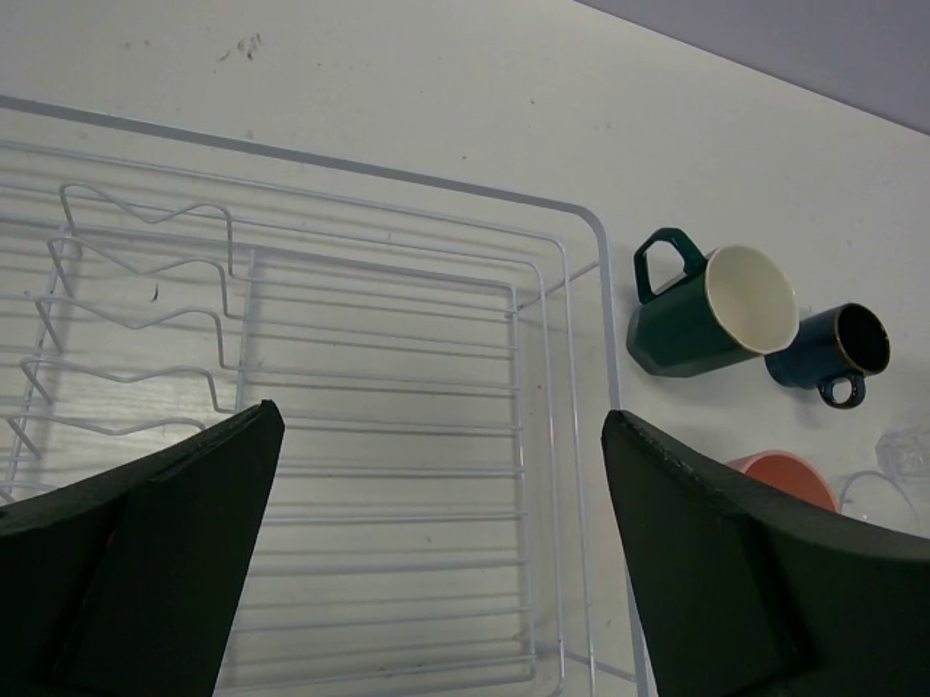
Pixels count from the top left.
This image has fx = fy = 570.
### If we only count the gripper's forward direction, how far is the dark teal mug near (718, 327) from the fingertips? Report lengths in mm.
177 mm.

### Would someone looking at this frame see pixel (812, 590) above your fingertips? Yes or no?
No.

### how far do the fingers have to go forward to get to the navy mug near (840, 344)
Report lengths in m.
0.220 m.

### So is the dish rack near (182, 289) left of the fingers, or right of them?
Left.

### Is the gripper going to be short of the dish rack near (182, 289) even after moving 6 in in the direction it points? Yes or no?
Yes.

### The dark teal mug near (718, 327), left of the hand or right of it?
Right.

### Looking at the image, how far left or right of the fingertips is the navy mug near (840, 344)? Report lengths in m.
0.312 m to the right.

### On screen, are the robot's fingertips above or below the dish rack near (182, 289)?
Below.

